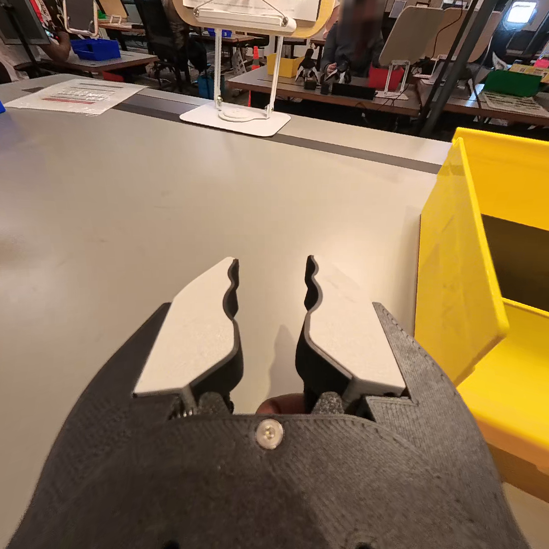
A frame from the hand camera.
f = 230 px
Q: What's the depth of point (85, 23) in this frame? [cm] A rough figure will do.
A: 199
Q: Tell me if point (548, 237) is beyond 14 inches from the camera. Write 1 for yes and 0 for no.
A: 0
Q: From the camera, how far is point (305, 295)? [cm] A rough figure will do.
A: 22
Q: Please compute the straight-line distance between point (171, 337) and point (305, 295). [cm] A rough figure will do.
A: 16
